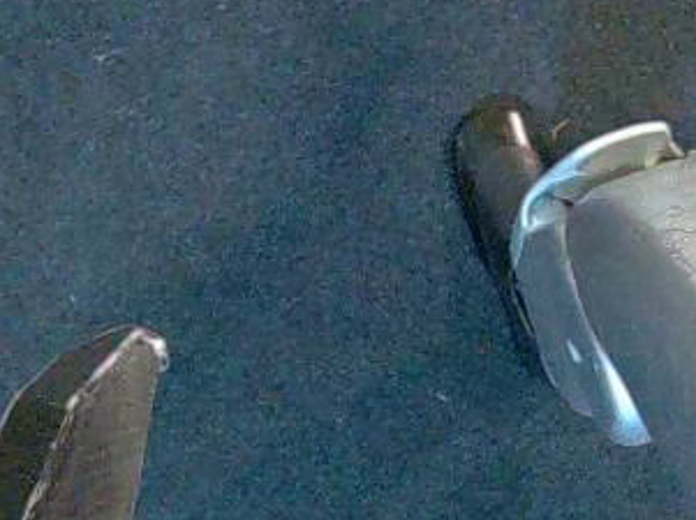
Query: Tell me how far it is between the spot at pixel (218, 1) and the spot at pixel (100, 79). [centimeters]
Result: Around 9.5 cm, point to point.
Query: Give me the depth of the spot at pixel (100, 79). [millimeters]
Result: Somewhere near 630 mm.
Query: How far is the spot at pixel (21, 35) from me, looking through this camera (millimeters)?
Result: Around 625 mm.
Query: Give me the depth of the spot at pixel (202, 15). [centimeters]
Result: That's 63.1 cm.
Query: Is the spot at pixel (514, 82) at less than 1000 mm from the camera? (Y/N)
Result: Y
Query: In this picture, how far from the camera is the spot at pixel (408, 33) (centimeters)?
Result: Close to 64.1 cm.
